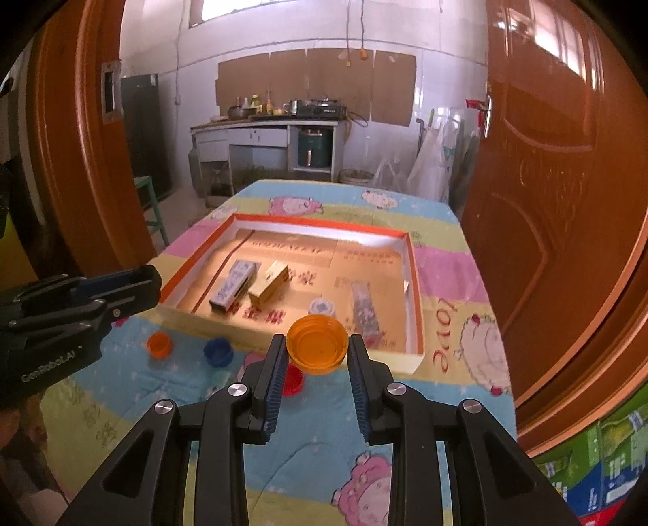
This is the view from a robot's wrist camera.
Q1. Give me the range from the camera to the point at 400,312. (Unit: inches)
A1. The point at 400,312 sits about 11.1 in away.

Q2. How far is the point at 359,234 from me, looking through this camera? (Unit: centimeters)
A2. Roughly 39.1 cm.

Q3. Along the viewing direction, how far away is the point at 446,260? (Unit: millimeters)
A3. Approximately 378 mm.

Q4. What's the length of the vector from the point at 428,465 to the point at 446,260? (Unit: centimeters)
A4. It's about 39.1 cm.

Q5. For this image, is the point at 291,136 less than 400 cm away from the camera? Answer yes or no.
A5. yes

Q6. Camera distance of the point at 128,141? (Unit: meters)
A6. The camera is 1.645 m from the point at 128,141.

